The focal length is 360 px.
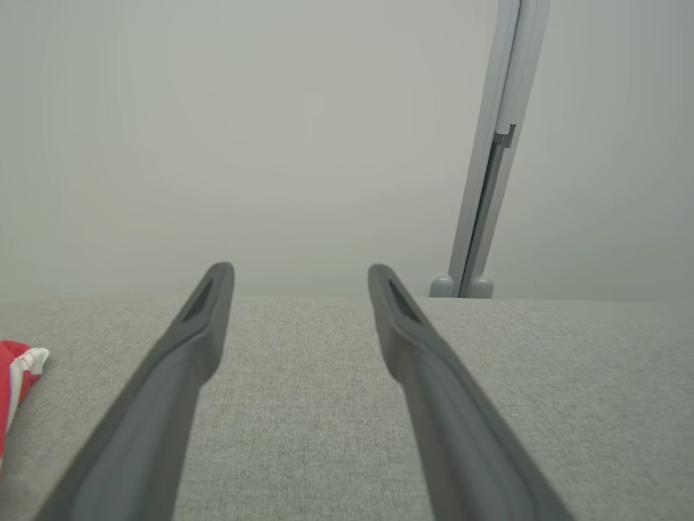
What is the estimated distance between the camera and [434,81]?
1.705 feet

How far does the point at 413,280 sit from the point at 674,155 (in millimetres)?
461

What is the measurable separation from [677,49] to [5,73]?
3.269ft

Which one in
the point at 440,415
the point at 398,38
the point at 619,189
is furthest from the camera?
the point at 619,189

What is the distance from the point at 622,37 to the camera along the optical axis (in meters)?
0.512

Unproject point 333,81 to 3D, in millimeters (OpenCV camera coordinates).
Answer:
(-19, -261, 508)

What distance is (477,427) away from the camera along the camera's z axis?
2.52 inches

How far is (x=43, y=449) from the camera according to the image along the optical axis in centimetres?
17.4

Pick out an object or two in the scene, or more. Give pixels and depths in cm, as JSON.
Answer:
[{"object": "grey table", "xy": [572, 405], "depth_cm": 23.1}]

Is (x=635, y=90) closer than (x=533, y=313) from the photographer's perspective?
No

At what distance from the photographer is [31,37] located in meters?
0.442

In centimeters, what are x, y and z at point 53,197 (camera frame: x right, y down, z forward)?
(-50.1, -10.7, 54.8)

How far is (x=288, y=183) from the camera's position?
0.568 m

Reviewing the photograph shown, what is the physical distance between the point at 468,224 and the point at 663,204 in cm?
33.2

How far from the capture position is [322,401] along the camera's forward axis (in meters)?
0.220

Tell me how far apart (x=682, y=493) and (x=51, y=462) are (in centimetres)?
32.0

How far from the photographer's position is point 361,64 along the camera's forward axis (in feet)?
1.644

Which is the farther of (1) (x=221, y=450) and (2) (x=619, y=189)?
(2) (x=619, y=189)
